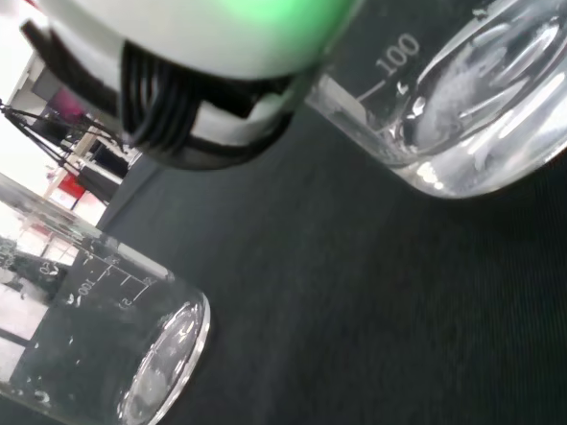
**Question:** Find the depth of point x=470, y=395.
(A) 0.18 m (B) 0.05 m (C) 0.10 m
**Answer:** (C)

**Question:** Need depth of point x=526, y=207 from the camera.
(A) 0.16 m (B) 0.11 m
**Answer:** (B)

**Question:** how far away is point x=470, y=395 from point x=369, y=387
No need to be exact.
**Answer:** 0.03 m

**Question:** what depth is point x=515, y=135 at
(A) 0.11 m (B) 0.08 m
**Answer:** (A)

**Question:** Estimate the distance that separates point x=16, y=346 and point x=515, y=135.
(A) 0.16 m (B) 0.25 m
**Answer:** (A)

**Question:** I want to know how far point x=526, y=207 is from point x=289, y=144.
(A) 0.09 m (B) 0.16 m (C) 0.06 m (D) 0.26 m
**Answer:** (B)

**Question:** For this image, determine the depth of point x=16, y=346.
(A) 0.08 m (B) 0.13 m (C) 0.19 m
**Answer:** (C)

